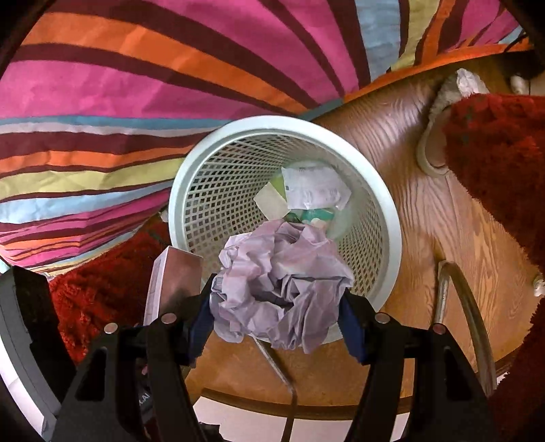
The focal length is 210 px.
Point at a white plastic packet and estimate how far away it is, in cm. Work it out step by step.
Location: (311, 187)
Endpoints: (284, 188), (348, 188)
Span in pixels = 348 − 284 = 64 px
Actual span ≈ 10.4 cm
Distance = focal length × actual span ÷ span in pixels = 210 × 10.4 ÷ 64 = 34.1 cm
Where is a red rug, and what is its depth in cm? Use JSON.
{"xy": [105, 290], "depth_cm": 18.9}
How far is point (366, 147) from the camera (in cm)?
31.5
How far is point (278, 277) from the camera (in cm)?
9.3
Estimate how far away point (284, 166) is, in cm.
32.8
